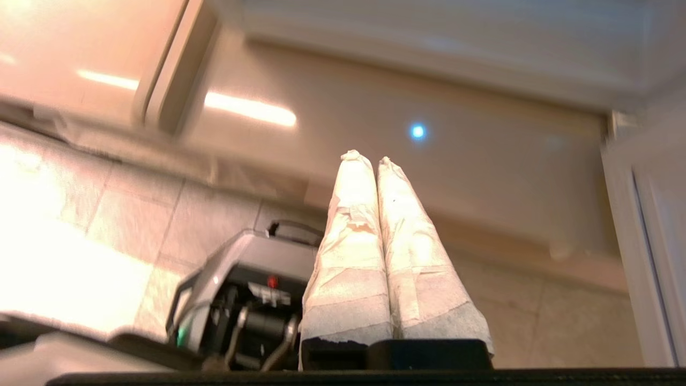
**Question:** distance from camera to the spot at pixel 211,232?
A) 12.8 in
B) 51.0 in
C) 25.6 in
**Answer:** B

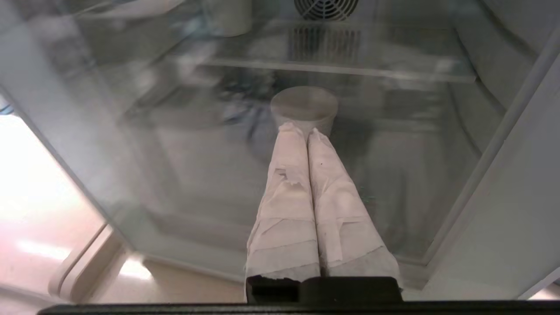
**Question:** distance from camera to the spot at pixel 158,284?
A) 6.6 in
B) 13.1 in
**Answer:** B

